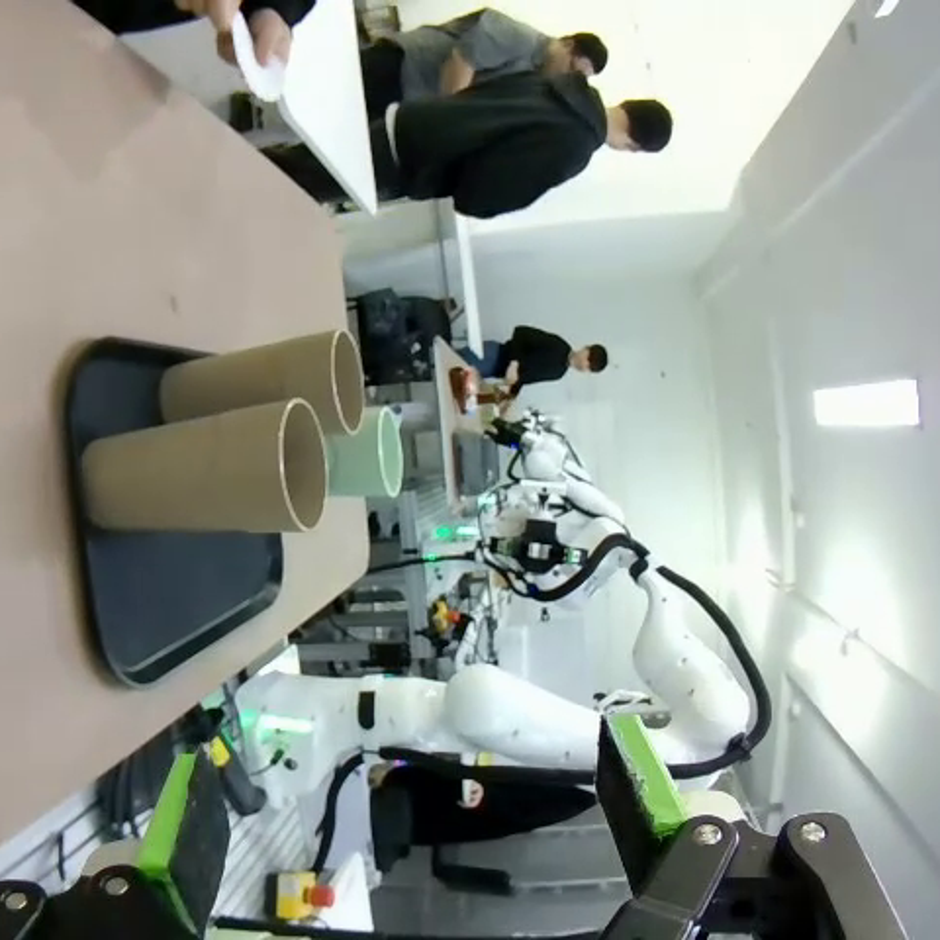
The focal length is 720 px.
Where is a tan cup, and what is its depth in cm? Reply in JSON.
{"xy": [237, 470], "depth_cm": 42.6}
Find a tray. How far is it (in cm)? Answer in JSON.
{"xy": [163, 592], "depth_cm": 56.6}
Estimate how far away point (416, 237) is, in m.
3.98
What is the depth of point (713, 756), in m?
0.84
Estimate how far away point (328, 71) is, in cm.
122.1
